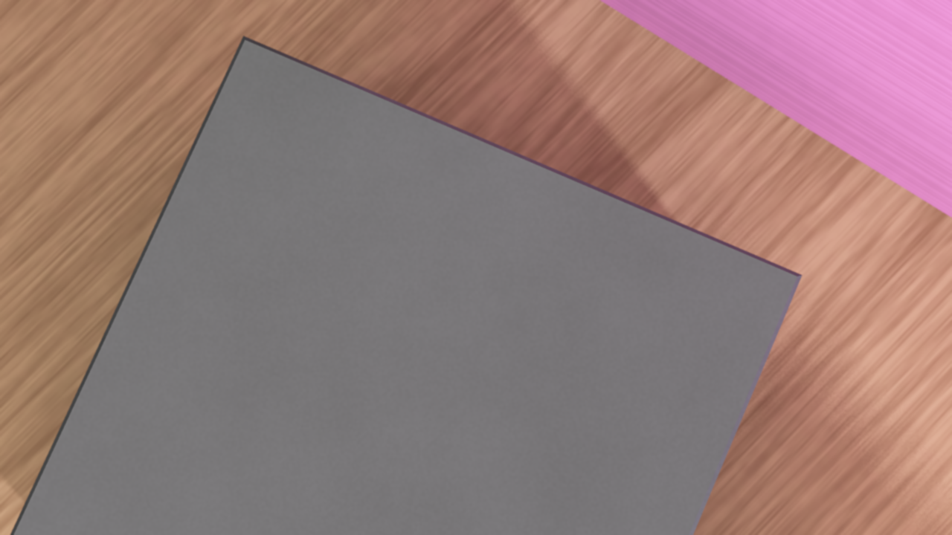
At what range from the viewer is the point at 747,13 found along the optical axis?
0.450 m

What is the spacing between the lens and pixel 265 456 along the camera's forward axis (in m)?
0.412

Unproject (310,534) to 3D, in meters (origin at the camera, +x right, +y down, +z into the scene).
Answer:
(-0.030, 0.049, 0.410)

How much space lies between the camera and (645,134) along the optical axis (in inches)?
19.60

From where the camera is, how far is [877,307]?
0.492 m

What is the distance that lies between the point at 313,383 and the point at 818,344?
0.424 ft

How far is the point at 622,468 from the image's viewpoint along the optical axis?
0.412 metres

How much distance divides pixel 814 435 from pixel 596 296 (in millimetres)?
92

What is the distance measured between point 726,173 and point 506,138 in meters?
0.049

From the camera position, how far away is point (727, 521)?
0.484 metres

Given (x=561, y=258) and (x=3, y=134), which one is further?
(x=3, y=134)

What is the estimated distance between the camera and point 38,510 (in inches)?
16.16

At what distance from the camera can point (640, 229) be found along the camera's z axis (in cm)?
41.9

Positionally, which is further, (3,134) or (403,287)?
(3,134)

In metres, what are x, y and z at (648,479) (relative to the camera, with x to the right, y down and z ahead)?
(0.032, 0.039, 0.412)

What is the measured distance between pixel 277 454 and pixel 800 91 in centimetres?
14.2

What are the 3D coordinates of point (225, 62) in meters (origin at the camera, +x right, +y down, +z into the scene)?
(-0.055, -0.046, 0.500)

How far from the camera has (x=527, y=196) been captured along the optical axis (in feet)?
1.377

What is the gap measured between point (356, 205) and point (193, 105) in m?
0.092

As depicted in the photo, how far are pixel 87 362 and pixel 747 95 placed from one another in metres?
0.156
